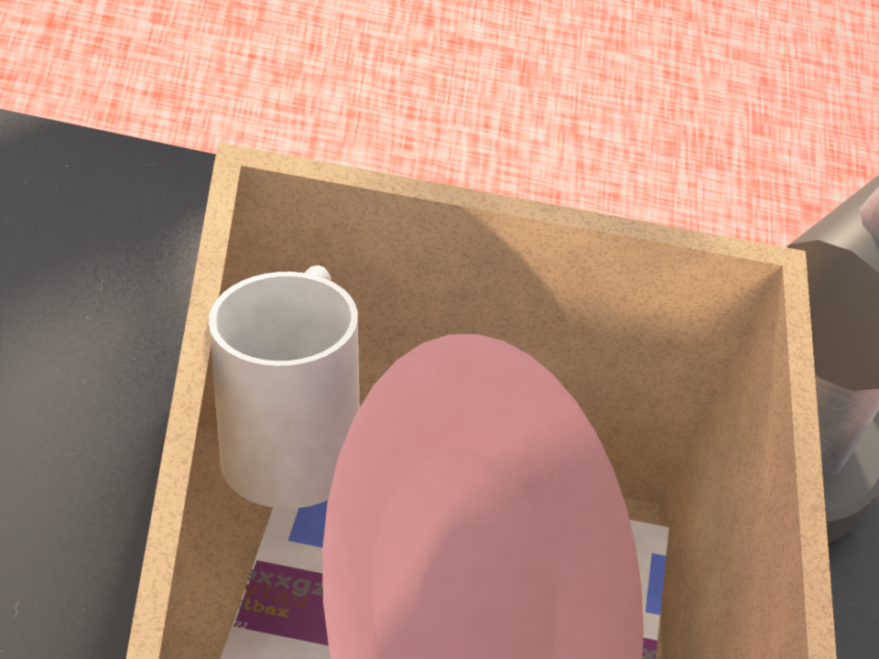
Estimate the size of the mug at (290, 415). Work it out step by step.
Real span ≈ 11.0 cm
Edges: (279, 272), (298, 507)
Span in pixels = sqrt((298 - 279)^2 + (507 - 272)^2) = 236 px
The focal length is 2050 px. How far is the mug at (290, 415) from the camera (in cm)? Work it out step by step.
Depth = focal length * real span / span in pixels = 2050 * 11.0 / 236 = 95.6 cm
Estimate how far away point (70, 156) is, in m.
1.269
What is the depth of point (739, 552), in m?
1.013
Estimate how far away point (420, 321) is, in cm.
107.6
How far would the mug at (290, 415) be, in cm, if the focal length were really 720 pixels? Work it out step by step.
Depth = focal length * real span / span in pixels = 720 * 11.0 / 236 = 33.6 cm
